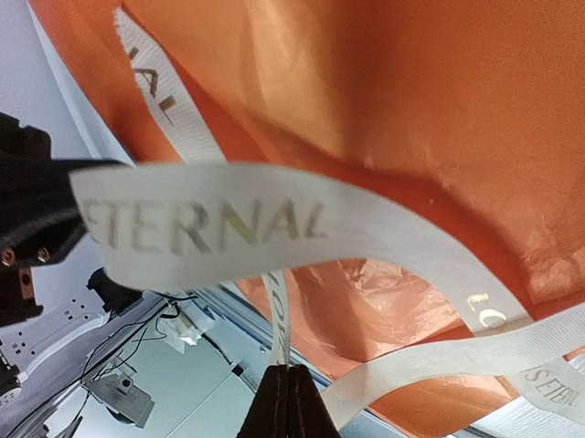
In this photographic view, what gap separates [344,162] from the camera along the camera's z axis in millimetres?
67

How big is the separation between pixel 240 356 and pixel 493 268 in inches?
28.36

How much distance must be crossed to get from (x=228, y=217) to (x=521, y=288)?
72 millimetres

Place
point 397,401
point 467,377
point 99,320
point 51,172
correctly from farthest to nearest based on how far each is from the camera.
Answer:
point 99,320, point 397,401, point 467,377, point 51,172

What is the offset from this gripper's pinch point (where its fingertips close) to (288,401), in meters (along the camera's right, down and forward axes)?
(-0.002, -0.006, -0.024)

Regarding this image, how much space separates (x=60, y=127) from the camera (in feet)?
1.608

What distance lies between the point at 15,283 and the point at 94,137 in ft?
1.346

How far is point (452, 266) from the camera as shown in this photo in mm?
69

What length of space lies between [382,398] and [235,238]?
13.3cm

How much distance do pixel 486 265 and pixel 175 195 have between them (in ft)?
0.236

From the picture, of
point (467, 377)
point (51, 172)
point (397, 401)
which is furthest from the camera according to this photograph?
point (397, 401)

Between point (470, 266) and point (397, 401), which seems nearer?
point (470, 266)

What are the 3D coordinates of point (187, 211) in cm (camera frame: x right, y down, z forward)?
(-2.0, -0.2, 6.2)

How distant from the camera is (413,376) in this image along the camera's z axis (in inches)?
4.49

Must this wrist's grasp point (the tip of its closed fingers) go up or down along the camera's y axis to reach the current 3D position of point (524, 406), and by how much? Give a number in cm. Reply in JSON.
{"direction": "down", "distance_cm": 7.2}

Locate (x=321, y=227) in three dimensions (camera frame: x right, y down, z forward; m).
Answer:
(0.008, 0.002, 0.069)

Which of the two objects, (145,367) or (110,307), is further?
(145,367)

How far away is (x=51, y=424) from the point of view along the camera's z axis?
1.955 feet

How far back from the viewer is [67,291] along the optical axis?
0.558m

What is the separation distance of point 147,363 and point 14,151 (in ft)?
3.513

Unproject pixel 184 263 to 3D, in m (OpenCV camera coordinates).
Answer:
(-0.022, 0.009, 0.065)

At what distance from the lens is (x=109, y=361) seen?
0.728 meters

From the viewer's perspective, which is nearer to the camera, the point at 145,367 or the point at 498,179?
the point at 498,179

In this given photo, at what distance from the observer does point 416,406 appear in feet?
0.411

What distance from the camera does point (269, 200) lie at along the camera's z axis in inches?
2.54

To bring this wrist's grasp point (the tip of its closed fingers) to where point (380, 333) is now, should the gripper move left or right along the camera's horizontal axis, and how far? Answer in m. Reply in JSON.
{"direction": "right", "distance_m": 0.034}

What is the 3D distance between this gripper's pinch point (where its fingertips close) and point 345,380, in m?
0.062
